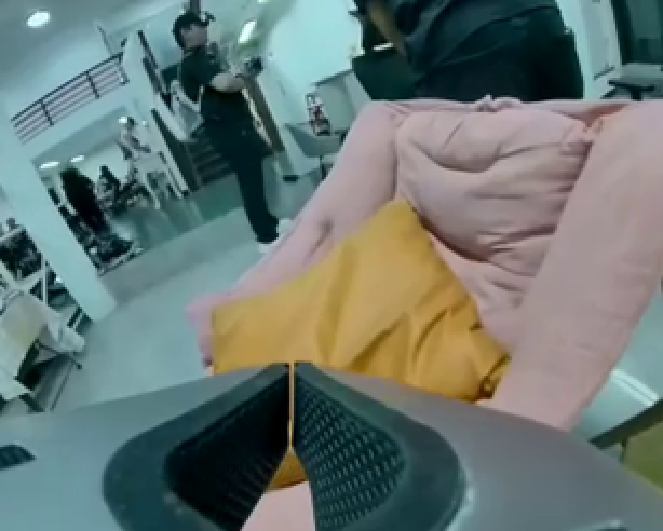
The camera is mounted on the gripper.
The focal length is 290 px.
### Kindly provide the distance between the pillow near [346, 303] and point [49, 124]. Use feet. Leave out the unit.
27.8

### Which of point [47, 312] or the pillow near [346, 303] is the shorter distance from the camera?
pillow near [346, 303]

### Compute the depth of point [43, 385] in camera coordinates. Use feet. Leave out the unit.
4.7

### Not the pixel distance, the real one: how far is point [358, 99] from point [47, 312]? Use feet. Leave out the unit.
11.7

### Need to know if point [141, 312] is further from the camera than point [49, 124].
no

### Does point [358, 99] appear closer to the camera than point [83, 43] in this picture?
yes

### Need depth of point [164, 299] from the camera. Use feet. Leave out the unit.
6.5

